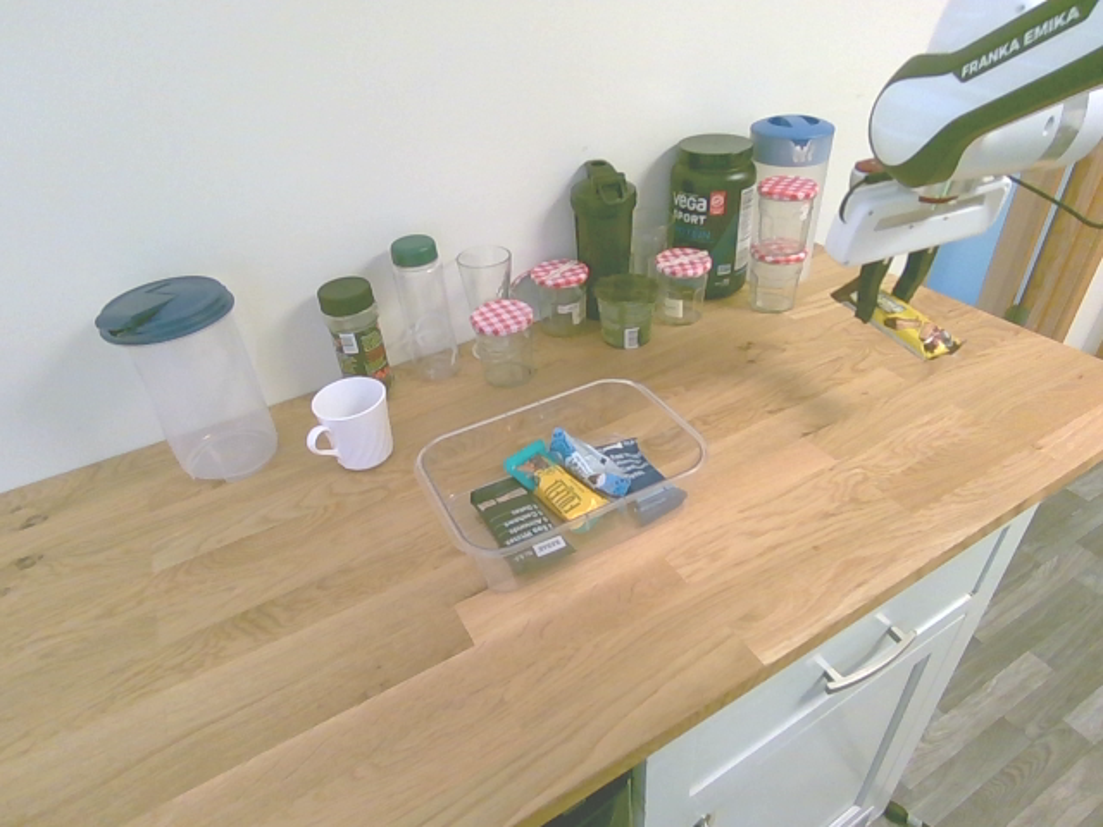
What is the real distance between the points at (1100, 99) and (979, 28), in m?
0.113
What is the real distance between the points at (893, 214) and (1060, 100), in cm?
24.9
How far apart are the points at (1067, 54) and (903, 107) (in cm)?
12.2
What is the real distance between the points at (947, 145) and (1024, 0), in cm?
15.4
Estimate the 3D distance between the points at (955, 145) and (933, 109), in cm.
3.2
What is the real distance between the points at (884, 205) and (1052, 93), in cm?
24.2
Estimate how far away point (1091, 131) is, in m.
0.522
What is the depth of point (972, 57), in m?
0.468
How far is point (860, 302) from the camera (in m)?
0.788
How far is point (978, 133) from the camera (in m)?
0.486
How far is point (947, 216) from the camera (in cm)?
70.6
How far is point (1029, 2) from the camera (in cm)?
53.5
